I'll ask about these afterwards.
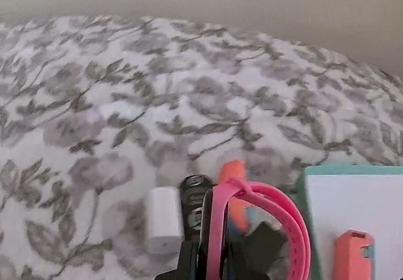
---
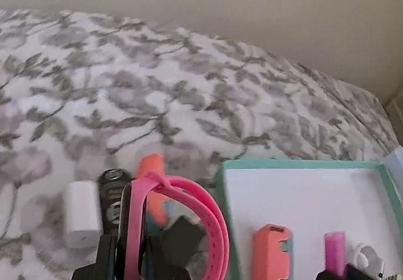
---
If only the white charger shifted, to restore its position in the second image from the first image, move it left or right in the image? Left
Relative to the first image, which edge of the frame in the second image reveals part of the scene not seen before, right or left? Right
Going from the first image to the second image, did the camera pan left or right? Right
